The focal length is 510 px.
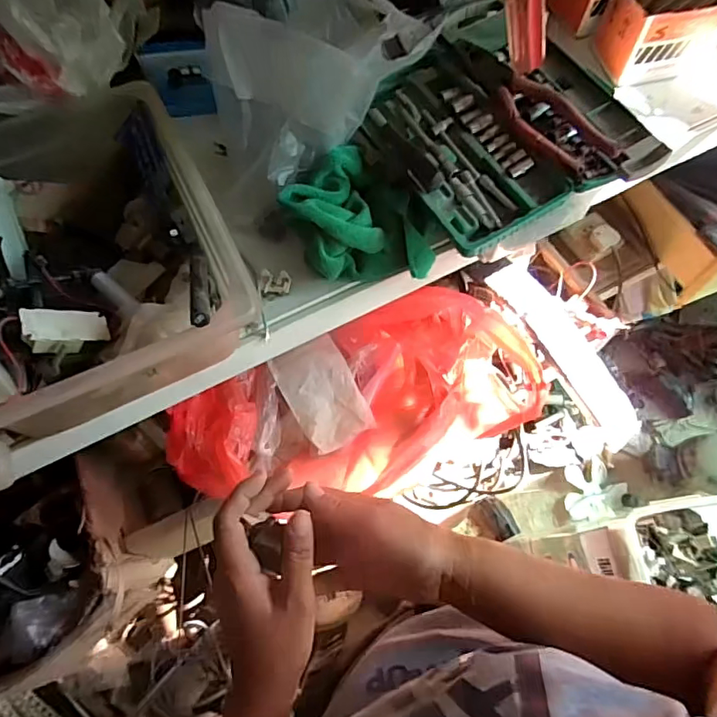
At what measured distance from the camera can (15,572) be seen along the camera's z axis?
633 mm

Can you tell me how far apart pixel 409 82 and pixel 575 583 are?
1.596ft

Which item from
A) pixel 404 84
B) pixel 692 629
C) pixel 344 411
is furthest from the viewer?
pixel 344 411

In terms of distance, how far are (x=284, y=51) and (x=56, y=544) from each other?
628 mm

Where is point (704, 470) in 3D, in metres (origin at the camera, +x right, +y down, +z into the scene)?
(0.884, 0.287, 1.296)

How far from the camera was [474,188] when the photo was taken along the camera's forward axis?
0.481 meters

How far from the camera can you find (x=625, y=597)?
0.347 m

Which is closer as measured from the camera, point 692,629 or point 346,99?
point 692,629

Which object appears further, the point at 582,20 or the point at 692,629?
the point at 582,20

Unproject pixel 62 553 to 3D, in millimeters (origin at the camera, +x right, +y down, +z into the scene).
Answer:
(-372, 245, 637)

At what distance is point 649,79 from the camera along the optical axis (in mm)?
642

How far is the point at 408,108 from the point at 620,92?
0.310 m

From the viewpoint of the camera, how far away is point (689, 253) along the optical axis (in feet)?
3.085

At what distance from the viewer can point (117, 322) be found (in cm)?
45.6

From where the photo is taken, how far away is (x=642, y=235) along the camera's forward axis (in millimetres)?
1008

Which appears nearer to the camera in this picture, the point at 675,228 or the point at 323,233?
the point at 323,233

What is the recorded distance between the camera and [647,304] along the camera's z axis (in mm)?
1329

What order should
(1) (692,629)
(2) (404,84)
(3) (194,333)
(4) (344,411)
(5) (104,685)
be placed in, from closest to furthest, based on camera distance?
(1) (692,629)
(3) (194,333)
(2) (404,84)
(4) (344,411)
(5) (104,685)

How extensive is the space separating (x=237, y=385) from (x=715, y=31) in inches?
27.73

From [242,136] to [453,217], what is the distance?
21.3 cm

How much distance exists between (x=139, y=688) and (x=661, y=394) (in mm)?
1583

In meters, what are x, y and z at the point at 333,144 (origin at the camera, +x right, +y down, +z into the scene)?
(-0.024, -0.207, 0.491)

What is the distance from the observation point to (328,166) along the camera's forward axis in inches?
19.37
